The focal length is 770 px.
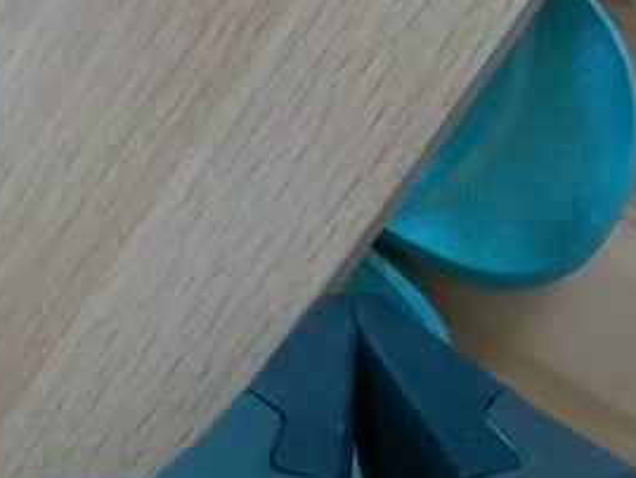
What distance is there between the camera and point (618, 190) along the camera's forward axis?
21.6cm

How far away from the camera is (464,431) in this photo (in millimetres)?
69

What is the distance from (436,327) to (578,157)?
0.211 feet

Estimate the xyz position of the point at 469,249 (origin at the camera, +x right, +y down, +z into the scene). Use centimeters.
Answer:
(4.4, 0.3, 22.7)

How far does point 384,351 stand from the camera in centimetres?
8.6

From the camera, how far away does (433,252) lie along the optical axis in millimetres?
230

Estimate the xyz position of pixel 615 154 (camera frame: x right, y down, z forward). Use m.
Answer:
(0.082, -0.024, 0.217)

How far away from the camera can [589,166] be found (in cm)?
21.9

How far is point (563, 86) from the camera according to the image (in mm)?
224

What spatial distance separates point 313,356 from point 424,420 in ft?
0.056

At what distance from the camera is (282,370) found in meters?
0.080

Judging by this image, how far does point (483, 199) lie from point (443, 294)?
1.46 inches

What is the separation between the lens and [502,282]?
8.89 inches

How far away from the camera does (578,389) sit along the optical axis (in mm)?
239

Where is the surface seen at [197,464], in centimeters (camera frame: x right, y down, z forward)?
(-1.0, 1.8, 6.2)
